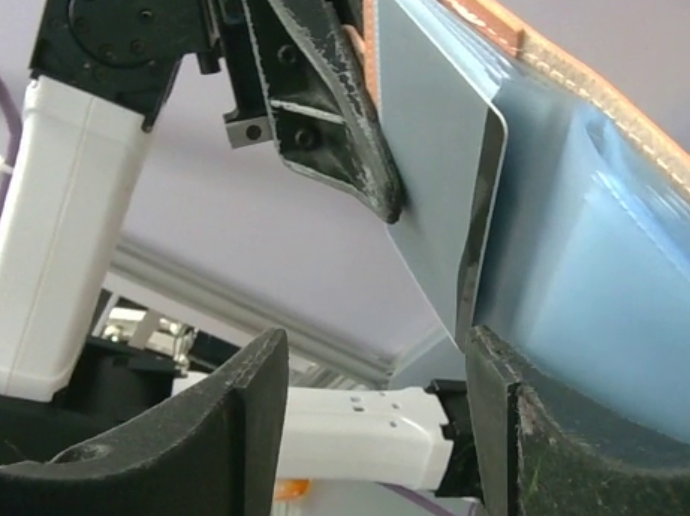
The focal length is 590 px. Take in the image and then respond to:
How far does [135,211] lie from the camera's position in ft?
2.241

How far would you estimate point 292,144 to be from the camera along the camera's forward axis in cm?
22.5

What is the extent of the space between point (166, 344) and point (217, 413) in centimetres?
116.4

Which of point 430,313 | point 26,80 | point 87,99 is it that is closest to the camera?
point 87,99

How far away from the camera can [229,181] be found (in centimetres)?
64.9

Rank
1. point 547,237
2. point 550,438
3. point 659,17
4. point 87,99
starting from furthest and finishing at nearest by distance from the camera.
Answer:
1. point 659,17
2. point 87,99
3. point 547,237
4. point 550,438

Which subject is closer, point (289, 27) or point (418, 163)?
point (418, 163)

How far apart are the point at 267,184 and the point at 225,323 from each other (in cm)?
20.2

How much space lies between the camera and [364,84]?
17.1 centimetres

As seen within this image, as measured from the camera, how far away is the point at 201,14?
26.1 cm

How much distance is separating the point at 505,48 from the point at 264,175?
55.7 cm

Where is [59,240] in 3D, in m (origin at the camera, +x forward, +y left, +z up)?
(0.308, 0.146, 0.009)

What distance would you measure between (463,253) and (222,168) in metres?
0.534

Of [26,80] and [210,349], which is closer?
[26,80]

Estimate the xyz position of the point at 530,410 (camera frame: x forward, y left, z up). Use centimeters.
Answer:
(8.7, -2.8, -2.3)

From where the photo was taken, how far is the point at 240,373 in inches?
4.34

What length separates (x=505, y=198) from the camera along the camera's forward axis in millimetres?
114

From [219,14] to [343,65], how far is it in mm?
68

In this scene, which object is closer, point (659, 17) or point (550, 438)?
point (550, 438)

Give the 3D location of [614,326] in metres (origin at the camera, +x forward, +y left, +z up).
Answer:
(0.094, -0.044, -0.011)

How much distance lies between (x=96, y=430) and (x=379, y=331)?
1.614 ft

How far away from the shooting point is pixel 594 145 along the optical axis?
3.43 inches

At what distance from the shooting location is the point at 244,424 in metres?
0.099
